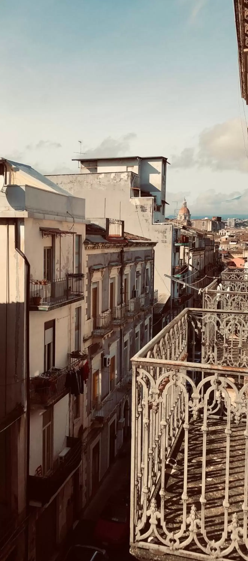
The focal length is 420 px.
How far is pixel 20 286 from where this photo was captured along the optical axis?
14523mm

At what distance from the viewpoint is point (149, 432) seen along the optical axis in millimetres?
4101

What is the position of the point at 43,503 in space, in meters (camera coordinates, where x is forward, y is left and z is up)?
(14.72, 2.82, -7.80)

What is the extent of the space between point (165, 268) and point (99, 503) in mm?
21734

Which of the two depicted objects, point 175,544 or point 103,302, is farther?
point 103,302

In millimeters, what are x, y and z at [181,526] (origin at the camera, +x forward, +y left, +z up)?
(3980, -542, -2318)

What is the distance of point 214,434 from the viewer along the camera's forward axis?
612 centimetres

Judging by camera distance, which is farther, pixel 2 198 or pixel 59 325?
pixel 59 325

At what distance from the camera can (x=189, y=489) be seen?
4672mm

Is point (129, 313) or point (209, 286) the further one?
point (129, 313)

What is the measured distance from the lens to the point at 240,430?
618cm

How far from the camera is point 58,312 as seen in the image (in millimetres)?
16859

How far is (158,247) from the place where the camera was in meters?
37.6

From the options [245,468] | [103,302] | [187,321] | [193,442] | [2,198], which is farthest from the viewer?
[103,302]

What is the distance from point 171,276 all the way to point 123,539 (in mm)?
17927

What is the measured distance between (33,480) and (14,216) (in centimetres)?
912

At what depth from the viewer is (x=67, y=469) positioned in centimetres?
1630

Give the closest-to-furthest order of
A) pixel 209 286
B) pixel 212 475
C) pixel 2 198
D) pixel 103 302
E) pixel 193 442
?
pixel 212 475 → pixel 193 442 → pixel 209 286 → pixel 2 198 → pixel 103 302

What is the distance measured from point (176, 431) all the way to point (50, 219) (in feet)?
36.8

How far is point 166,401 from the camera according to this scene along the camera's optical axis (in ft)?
17.2

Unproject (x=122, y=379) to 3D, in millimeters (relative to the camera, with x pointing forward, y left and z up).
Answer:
(25390, 84, -5938)

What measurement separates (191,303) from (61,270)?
33972 mm

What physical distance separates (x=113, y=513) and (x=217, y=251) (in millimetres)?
54673
